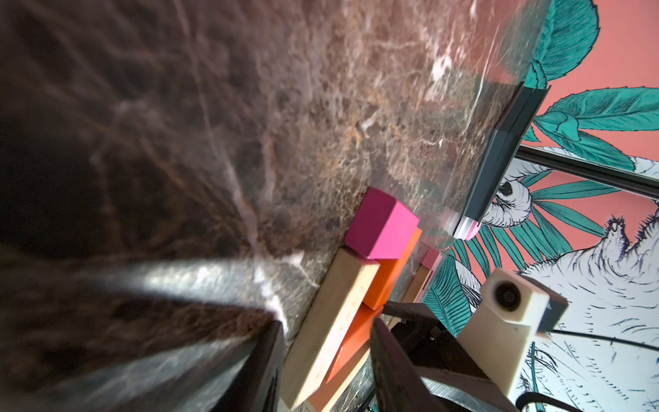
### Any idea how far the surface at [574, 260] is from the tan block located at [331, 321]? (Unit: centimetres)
87.7cm

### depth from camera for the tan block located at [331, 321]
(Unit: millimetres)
107mm

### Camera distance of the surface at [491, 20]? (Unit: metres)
0.148m

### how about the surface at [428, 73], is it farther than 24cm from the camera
no

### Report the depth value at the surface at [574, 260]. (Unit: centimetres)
63.7cm

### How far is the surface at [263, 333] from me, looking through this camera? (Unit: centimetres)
9.1cm

